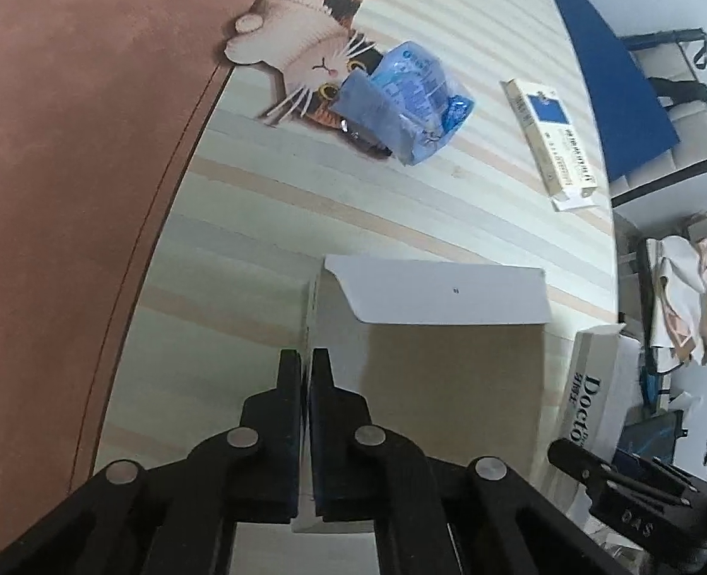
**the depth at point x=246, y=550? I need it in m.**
0.214 m

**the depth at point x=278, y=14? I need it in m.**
0.290 m

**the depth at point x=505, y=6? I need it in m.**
0.442 m

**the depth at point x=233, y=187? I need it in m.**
0.260 m

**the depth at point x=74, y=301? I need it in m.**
0.206 m

